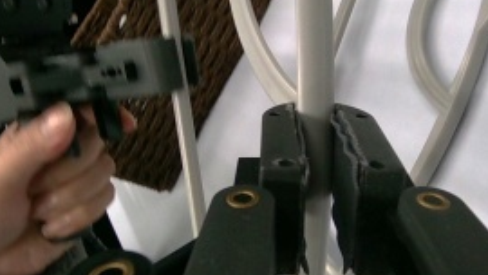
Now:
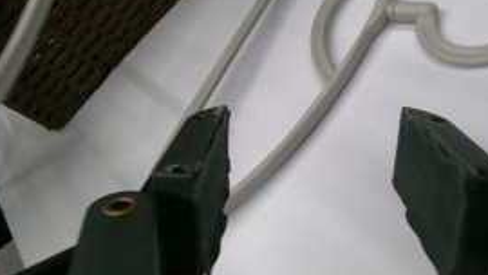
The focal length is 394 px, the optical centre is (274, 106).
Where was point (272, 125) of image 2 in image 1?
hidden
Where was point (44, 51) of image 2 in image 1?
[139, 119]
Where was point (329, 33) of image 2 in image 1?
[430, 41]
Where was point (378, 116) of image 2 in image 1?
out of view
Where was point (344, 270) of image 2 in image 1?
out of view
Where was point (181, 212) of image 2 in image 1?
on the gripper
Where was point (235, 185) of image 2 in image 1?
hidden
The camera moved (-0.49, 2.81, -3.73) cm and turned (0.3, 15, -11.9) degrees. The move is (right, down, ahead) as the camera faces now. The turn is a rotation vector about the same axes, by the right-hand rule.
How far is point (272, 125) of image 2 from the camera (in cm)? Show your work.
In image 1: hidden, so can't triangulate
Depth: about 25.8 cm
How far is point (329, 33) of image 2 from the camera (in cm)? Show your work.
In image 1: (430, 41)
Lens distortion: small
Corrected for the turn = (430, 41) rotated by (-0.3, -15, 11.9) degrees = (329, 68)
Parallax in y = 68 - 33 = 35 px
Pixels from centre = 68 - 106 = -38 px
Depth = (focal length * move down - pixels from centre * move ahead) / parallax = (394 * 2.81 - (-38) * (-3.73)) / 35 = (1107.14 - 141.74) / 35 = 965.4 / 35 = 27.6 cm
